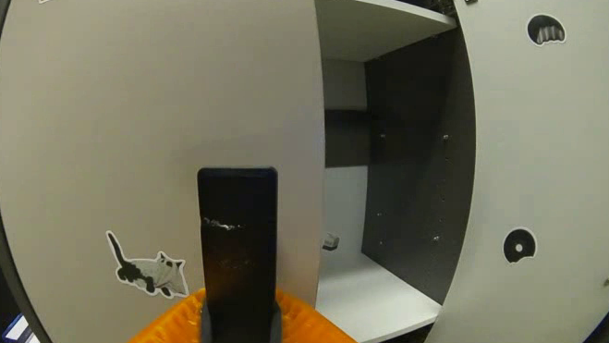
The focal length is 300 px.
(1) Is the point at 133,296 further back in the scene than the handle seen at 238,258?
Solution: Yep
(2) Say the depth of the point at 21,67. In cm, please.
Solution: 12.9 centimeters
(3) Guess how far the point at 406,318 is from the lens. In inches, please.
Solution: 14.3 inches
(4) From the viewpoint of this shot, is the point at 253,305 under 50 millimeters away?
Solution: Nope
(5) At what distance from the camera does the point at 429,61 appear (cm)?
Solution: 38.2 centimeters
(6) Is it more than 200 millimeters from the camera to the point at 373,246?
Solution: Yep
